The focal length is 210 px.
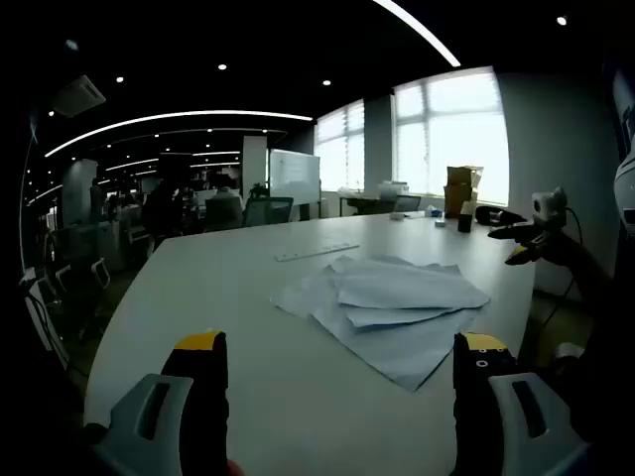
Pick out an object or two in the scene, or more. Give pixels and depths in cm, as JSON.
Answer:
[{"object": "white table", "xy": [198, 297], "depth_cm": 34.6}, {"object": "dark cup", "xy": [464, 222], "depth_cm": 99.7}, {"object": "long ruler", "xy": [316, 252], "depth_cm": 66.5}, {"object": "papers", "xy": [392, 302], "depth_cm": 35.9}, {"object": "cardboard box", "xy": [462, 188], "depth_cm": 146.8}, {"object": "whiteboard", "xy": [295, 177], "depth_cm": 224.3}]

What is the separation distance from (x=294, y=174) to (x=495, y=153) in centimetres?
235.8

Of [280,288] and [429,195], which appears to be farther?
[429,195]

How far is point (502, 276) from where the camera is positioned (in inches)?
17.31

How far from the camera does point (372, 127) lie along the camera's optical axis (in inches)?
124.01

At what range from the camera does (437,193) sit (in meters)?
2.528

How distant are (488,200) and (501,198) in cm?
17.5

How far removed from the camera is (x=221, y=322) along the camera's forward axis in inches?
11.11

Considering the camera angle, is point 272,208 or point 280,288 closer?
point 280,288

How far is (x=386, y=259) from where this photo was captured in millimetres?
600

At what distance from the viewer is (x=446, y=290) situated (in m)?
0.393

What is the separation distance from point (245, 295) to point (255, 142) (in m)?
5.953

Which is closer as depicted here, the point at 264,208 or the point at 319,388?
the point at 319,388

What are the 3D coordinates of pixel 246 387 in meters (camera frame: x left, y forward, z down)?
(0.099, 0.172, 0.164)

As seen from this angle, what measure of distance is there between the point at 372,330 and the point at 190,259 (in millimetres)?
591

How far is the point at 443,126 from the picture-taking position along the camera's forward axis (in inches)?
86.88

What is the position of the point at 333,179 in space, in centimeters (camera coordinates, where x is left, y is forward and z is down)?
(5.2, 428.1, -123.0)

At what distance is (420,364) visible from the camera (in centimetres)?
21.0
